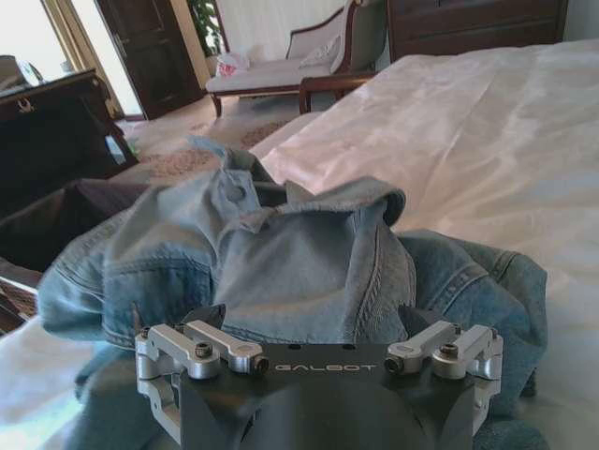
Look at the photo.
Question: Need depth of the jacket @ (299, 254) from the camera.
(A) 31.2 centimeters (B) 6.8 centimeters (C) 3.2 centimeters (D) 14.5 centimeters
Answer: A

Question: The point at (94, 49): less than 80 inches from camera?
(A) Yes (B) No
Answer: B

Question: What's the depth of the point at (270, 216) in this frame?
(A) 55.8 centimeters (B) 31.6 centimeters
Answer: B

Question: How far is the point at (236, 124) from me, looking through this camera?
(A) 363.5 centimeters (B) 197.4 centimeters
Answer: A

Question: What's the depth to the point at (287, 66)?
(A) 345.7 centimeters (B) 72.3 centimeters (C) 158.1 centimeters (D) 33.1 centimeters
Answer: A

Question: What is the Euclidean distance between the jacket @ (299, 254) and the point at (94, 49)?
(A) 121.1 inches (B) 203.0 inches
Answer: B

